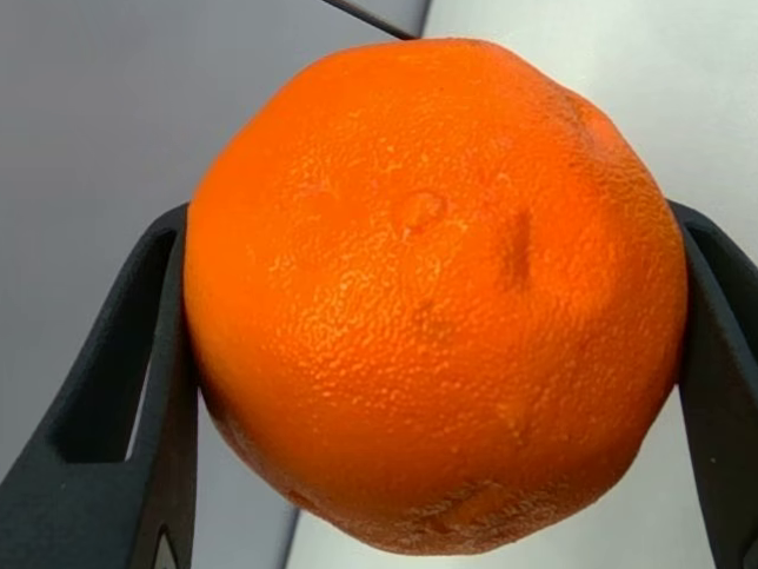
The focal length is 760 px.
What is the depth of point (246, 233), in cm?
8.6
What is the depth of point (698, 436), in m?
0.10
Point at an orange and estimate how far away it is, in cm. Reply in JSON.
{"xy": [439, 271], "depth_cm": 7.8}
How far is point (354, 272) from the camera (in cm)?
7.9
